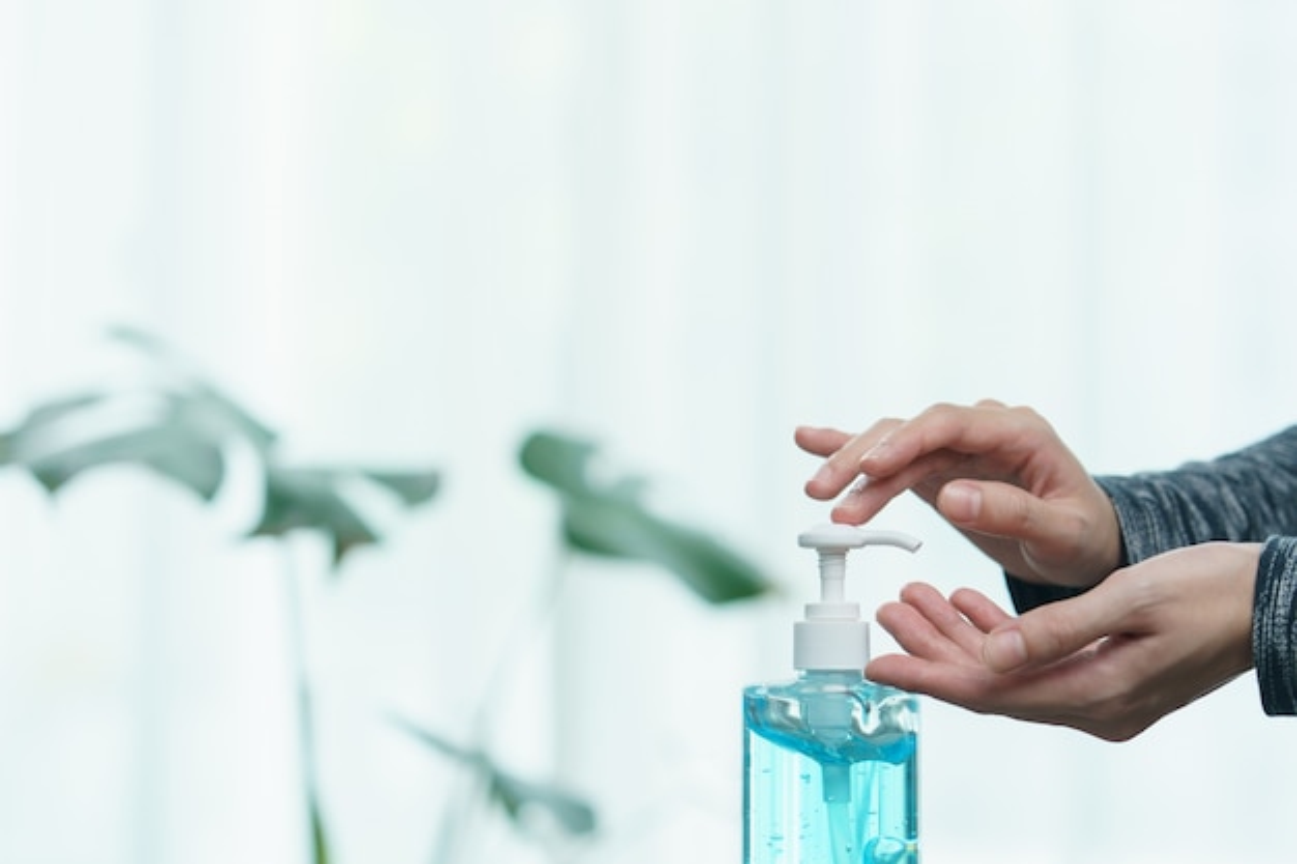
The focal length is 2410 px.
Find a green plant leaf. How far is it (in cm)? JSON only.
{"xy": [632, 523], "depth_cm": 182.4}
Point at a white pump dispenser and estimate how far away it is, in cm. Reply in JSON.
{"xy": [833, 610], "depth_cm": 103.6}
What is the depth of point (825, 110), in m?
1.970
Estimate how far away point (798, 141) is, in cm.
197.2
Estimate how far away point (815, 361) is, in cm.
194.9
